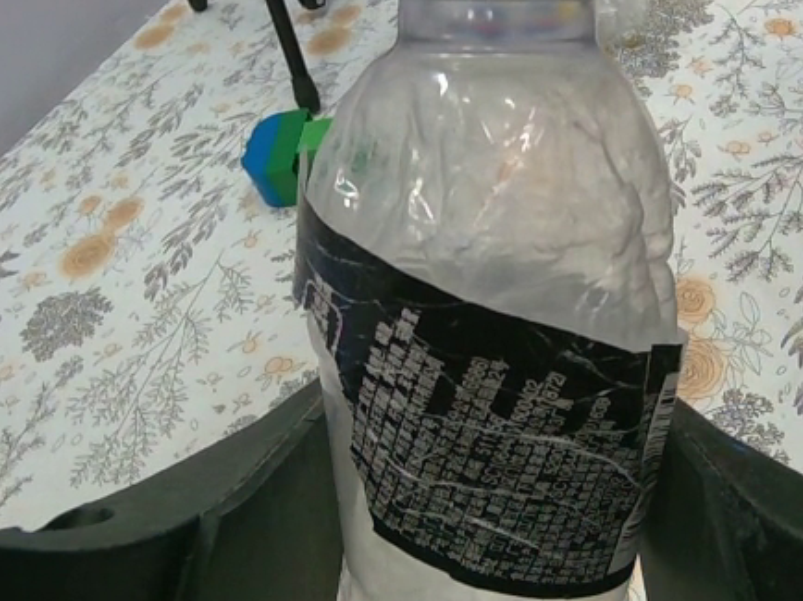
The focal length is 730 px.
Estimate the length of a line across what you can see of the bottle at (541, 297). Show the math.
Actual size ≈ 5.1 cm
Edges: (300, 297), (674, 297)
Apparent size = 674 - 300 = 374 px
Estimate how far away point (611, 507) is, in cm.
10.0
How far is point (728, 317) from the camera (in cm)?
37.0
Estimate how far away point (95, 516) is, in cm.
7.5
